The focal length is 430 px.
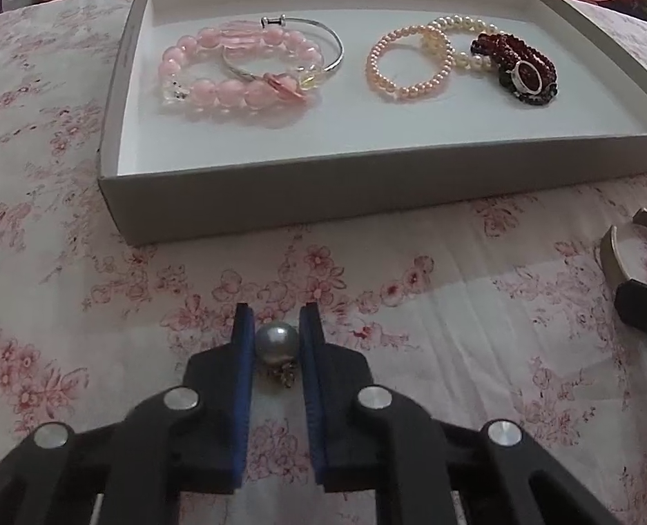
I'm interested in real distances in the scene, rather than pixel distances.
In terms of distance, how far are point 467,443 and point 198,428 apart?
52 mm

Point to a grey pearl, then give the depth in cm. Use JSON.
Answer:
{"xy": [277, 343], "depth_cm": 12.1}

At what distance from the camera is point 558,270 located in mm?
154

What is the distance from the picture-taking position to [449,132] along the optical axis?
0.626 ft

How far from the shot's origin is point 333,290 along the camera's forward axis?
141mm

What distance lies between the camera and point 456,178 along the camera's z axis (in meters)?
0.149

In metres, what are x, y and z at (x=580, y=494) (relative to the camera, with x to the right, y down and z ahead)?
(0.045, 0.041, 0.055)

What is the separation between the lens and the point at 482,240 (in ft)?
0.520

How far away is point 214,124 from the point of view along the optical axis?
0.178 metres

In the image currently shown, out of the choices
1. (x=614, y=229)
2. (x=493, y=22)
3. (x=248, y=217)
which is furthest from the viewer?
(x=493, y=22)

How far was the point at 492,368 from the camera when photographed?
0.427 feet

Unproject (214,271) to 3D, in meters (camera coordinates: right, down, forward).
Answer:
(-0.037, 0.003, 0.140)

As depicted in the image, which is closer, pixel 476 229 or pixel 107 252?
pixel 107 252

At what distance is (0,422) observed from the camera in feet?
0.325

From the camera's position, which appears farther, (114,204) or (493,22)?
(493,22)

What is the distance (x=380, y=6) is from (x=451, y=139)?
14.4cm

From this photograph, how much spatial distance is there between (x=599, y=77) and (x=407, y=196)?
236 mm
